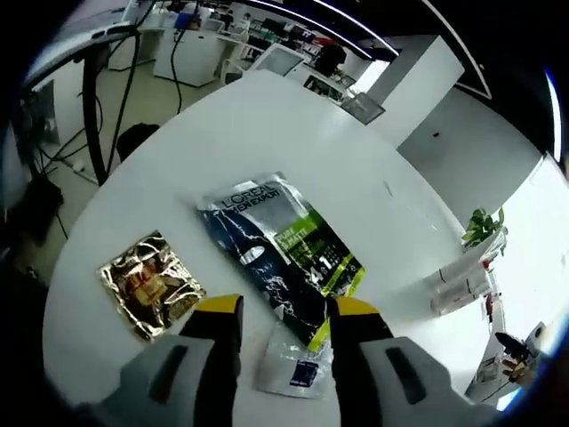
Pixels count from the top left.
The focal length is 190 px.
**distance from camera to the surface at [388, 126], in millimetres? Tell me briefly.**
The depth of the surface at [388, 126] is 2294 mm.

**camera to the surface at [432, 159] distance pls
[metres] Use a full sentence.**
From the lens, the surface at [432, 159] is about 2.324 m away.

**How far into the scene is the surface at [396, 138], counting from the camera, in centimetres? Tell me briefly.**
The surface at [396, 138] is at a depth of 240.2 cm.

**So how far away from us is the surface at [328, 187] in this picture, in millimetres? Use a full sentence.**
The distance between the lens and the surface at [328, 187] is 272 mm.

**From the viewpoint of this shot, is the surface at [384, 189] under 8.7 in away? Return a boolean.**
False

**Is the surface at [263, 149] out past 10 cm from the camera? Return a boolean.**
True

